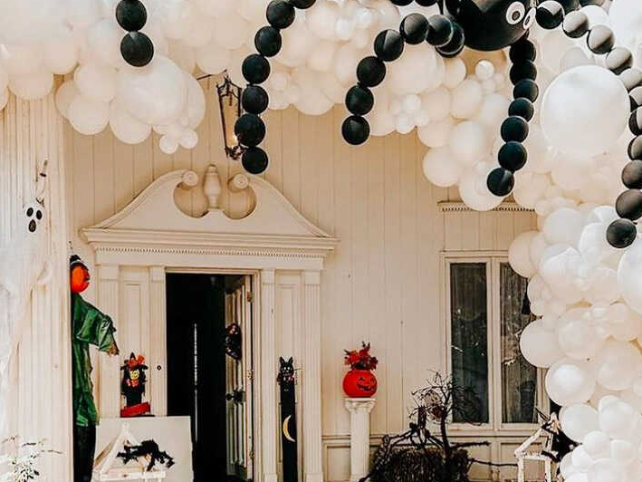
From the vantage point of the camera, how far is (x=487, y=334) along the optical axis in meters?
11.8

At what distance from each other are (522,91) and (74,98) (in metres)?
2.55

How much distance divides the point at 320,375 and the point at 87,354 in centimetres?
417

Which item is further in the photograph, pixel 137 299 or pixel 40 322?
pixel 137 299

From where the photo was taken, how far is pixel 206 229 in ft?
35.7

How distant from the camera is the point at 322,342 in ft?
37.2

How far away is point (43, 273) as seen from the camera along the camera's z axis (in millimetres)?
6778

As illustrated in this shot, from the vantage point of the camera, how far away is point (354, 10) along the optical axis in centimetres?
654

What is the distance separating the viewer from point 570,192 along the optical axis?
24.2ft

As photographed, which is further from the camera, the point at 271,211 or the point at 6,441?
the point at 271,211

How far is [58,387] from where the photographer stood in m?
6.82

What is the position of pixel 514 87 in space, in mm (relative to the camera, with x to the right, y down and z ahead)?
(1143, -905, 7165)

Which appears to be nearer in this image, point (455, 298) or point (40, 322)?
point (40, 322)

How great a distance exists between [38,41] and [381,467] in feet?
19.8

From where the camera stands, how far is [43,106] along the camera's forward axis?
6845 millimetres

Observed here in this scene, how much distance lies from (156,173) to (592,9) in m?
4.81

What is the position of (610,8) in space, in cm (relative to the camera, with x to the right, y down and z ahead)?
(173, -139, 725)

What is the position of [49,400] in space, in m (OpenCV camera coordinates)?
(-1.50, 0.88, 6.77)

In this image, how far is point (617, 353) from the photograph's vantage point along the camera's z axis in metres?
7.01

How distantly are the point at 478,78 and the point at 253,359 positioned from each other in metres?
4.80

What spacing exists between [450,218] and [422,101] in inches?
197
